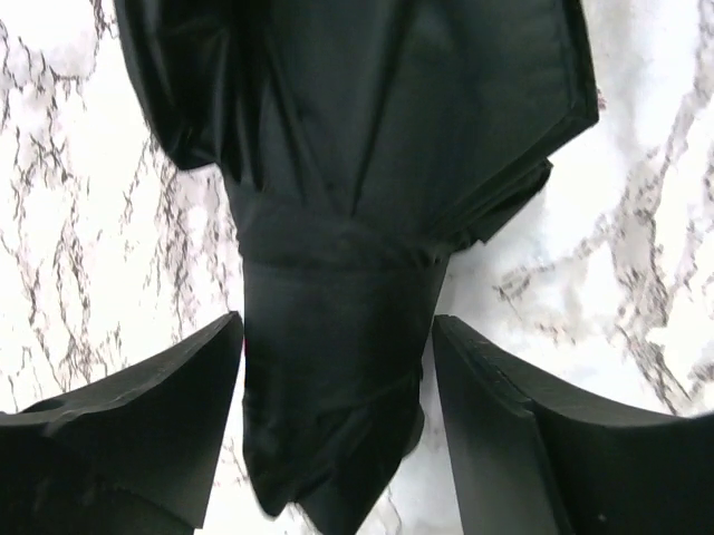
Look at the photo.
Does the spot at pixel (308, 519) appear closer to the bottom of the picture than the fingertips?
yes
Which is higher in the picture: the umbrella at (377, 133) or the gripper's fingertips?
the umbrella at (377, 133)
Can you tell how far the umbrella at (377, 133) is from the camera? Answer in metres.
0.101 metres
